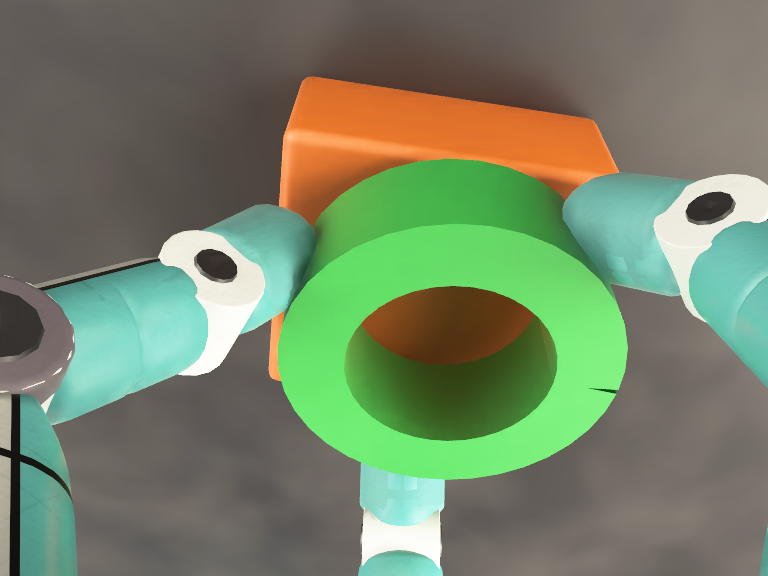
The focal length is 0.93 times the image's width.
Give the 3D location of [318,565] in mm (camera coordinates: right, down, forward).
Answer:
(-21, 88, 227)

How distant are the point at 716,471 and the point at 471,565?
0.258 ft

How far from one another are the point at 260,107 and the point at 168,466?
11.2 cm

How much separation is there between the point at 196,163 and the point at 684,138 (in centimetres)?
9.4

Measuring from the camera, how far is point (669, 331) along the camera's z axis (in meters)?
0.164

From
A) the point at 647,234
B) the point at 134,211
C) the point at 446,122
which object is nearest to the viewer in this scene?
the point at 647,234

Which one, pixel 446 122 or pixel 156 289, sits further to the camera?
pixel 446 122

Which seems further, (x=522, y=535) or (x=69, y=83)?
(x=522, y=535)

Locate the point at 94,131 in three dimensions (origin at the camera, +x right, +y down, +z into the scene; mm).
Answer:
(-56, -30, 139)

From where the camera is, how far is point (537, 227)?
96 mm

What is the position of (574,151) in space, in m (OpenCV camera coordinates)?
(0.032, -0.023, 0.119)

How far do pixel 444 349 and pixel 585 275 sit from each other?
0.045 m

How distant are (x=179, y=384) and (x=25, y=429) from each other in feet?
0.398

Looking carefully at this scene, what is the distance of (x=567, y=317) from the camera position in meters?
0.101

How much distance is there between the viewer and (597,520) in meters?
0.208

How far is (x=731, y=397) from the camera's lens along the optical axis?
6.92 inches

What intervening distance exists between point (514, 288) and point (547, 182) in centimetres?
2.4

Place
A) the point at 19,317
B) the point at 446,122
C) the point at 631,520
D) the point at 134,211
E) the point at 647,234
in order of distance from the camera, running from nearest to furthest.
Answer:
1. the point at 19,317
2. the point at 647,234
3. the point at 446,122
4. the point at 134,211
5. the point at 631,520

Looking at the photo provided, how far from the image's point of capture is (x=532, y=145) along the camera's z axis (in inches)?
4.68

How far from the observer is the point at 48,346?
68 millimetres

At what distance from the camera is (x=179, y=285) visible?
83 millimetres

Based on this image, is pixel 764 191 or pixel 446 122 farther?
pixel 446 122

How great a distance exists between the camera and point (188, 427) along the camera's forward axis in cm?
18.9
